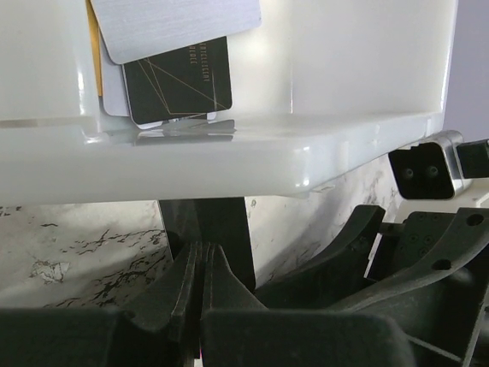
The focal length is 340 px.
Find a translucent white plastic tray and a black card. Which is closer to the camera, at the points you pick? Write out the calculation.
Translucent white plastic tray: at (339, 81), depth ≈ 17.9 cm
Black card: at (179, 83), depth ≈ 12.9 cm
Depths: 12.9 < 17.9
Closer to the camera: black card
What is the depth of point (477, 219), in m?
0.173
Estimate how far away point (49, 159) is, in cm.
6.1
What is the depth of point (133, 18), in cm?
11.1
